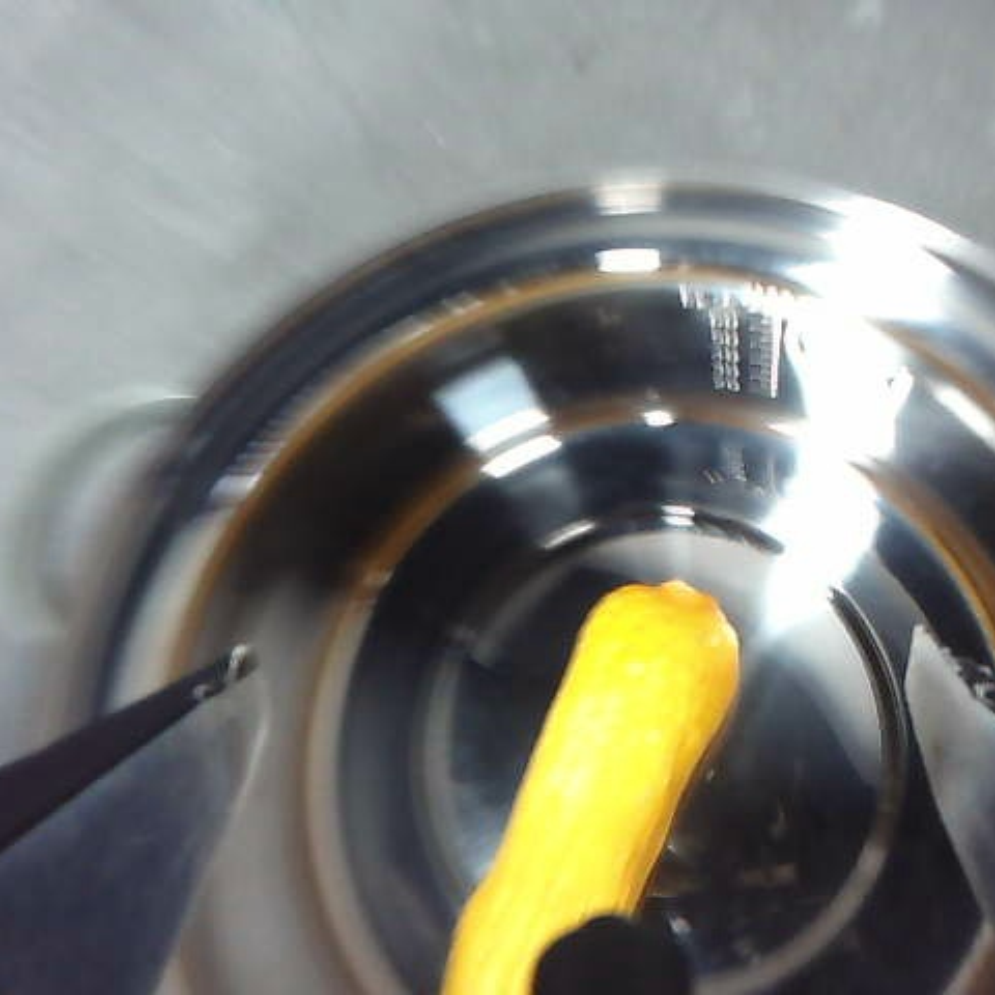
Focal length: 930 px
Relative to the gripper's current aim, how far over and up or down is the corn at (610, 778)? Answer in centimetres.
Answer:
right 0.4, down 6.3
How far forward until the jaws are level with the corn at (610, 778)? Answer in centimetres.
Answer:
5.7
